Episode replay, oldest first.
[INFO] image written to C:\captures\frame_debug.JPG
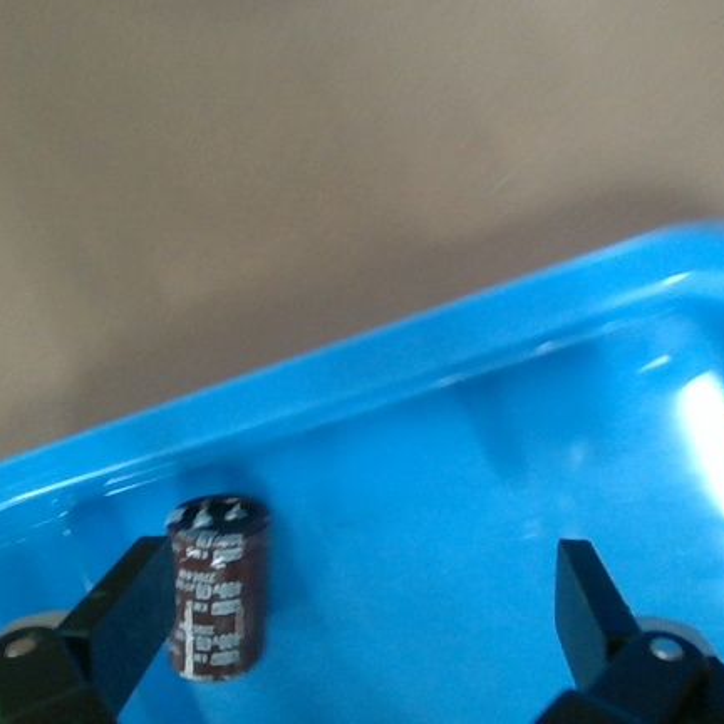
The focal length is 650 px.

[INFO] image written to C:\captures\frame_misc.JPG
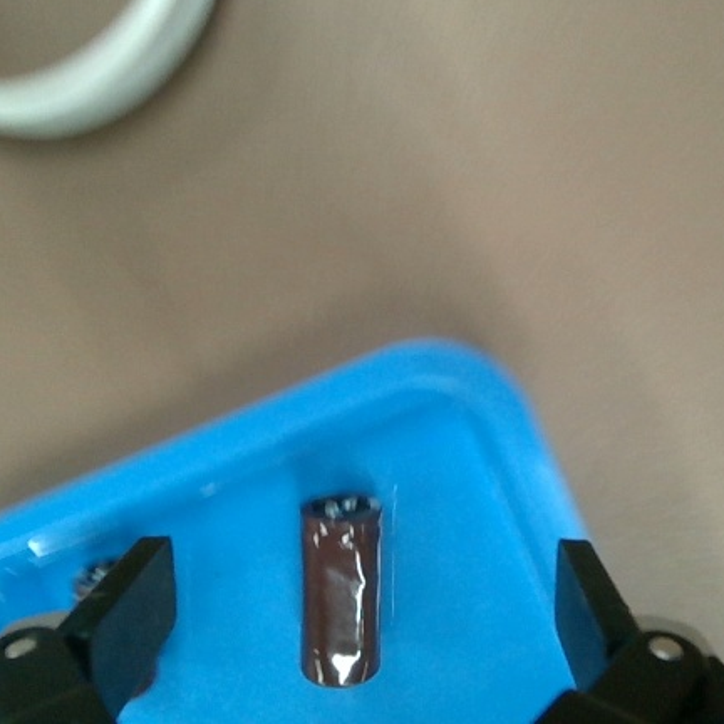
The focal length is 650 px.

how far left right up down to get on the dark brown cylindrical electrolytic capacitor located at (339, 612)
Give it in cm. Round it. Just 1cm left and 4cm down.
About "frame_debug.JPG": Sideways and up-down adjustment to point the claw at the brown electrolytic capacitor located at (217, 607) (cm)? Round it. Shift it 4cm left and 2cm down.
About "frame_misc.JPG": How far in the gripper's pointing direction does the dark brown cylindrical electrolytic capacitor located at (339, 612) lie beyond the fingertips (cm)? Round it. That'd be 5cm.
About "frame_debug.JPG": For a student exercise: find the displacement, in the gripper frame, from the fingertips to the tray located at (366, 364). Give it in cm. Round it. Approximately 0cm right, 5cm up and 0cm back.
